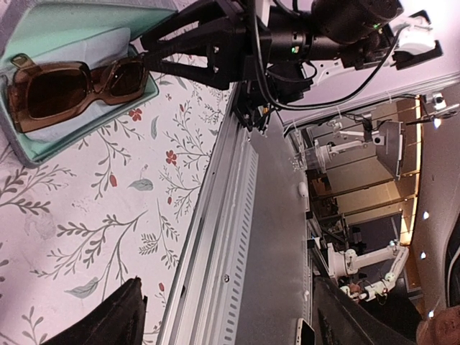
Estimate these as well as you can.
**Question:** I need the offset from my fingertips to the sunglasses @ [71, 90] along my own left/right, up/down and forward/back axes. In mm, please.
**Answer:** Move the gripper 113 mm to the left, 76 mm up and 93 mm forward.

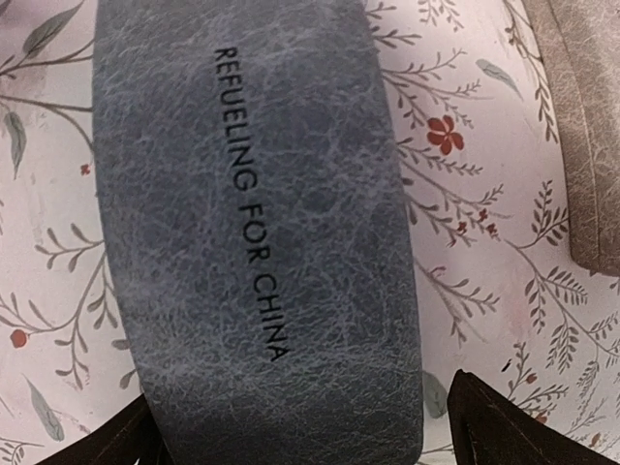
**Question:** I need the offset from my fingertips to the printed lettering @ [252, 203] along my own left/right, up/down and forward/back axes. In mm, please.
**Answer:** Move the gripper 13 mm to the left, 65 mm up and 4 mm back.

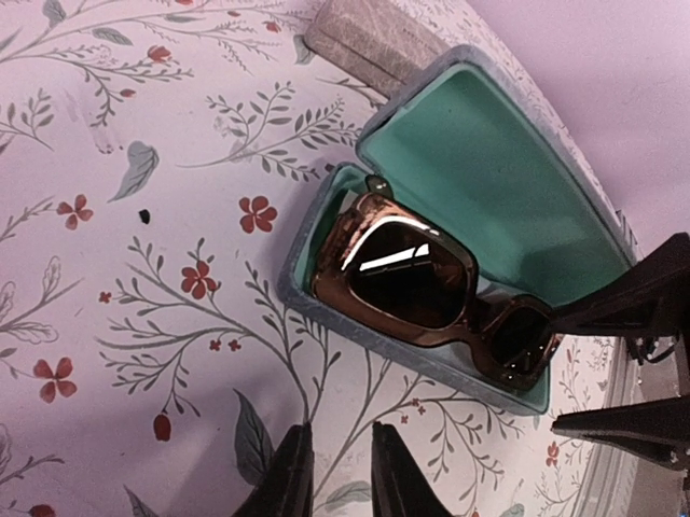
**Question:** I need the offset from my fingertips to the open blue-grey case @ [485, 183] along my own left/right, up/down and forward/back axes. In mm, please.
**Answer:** Move the gripper 63 mm to the right, 49 mm up and 89 mm forward.

